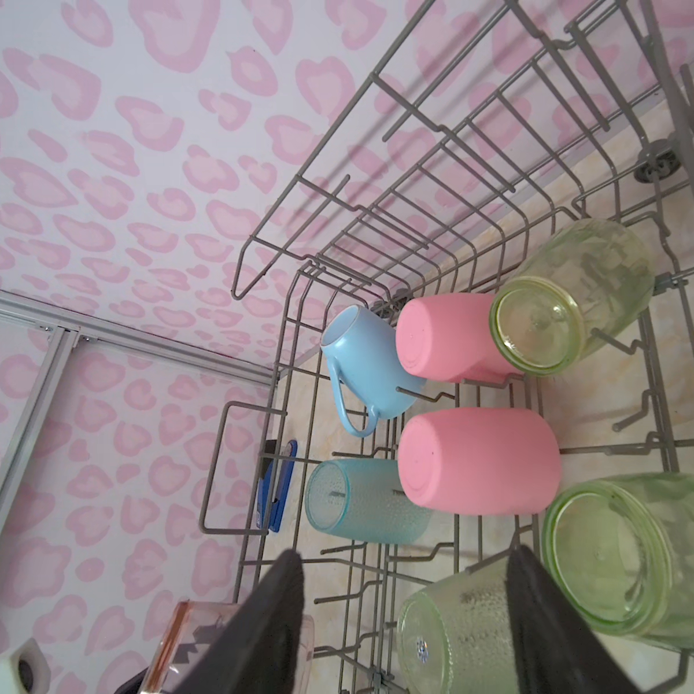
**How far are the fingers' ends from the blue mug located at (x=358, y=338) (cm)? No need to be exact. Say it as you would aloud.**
Thirty centimetres.

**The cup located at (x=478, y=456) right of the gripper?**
Yes.

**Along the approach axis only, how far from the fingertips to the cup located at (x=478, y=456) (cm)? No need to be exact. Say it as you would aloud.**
Fourteen centimetres.

